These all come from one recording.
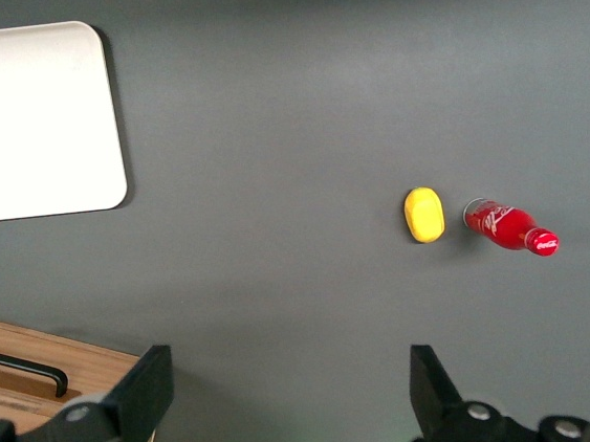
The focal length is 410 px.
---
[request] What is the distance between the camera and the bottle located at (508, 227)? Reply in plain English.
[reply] Roughly 47.0 centimeters from the viewpoint.
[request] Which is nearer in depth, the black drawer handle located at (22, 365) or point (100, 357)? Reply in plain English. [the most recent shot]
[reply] It looks like the black drawer handle located at (22, 365) is nearer.
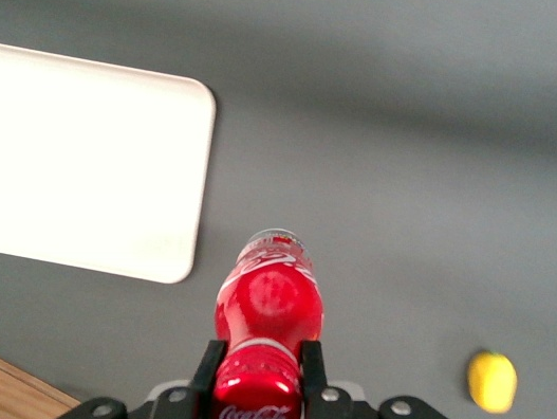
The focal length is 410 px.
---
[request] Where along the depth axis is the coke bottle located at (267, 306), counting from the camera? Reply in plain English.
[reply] Roughly 15.2 centimeters from the viewpoint.
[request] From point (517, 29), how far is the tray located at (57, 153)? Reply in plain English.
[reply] I'd say 59.6 centimeters.
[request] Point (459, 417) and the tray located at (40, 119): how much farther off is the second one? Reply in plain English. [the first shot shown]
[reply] I'd say 50.2 centimeters.
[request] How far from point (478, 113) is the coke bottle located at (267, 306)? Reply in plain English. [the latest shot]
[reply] It comes to 47.0 centimeters.
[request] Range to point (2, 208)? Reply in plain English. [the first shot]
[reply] Maybe 62.0 centimeters.
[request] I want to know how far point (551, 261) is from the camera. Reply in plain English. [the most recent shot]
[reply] About 53.8 centimeters.
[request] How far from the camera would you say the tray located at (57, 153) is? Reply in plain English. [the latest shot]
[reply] Roughly 52.6 centimeters from the viewpoint.
